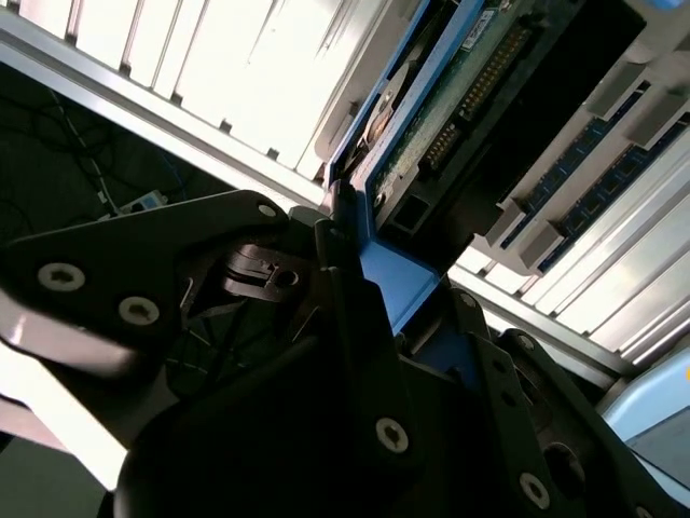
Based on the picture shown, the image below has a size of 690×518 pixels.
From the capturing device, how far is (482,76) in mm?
110

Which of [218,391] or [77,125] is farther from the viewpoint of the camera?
[77,125]

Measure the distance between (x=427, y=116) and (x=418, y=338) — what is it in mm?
70

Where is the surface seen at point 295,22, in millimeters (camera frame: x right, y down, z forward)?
(-32, -156, 281)

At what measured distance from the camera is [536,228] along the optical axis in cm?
32.8

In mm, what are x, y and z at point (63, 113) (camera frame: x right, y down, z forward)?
(-769, -392, 1157)

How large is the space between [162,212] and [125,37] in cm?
27.2

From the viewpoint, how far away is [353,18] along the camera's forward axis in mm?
278

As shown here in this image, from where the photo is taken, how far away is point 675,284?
0.357 meters

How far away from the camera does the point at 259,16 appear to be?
0.281 metres

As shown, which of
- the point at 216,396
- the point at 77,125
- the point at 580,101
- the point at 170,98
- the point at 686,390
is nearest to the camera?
the point at 216,396

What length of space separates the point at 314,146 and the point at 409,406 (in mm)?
273

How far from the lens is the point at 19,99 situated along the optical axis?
114.4 centimetres

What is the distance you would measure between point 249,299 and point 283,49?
23.6 cm

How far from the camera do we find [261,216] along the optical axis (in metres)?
0.108

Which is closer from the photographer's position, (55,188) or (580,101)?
(580,101)

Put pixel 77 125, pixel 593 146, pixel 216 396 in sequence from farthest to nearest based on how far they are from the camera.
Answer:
1. pixel 77 125
2. pixel 593 146
3. pixel 216 396

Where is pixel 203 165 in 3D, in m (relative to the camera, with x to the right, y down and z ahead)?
(-0.110, -0.071, 0.333)

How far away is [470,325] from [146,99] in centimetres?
29.8

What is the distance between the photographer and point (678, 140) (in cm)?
30.3

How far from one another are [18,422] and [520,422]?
0.305 ft

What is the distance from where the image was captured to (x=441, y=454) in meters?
0.074

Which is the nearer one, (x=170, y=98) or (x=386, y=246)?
(x=386, y=246)
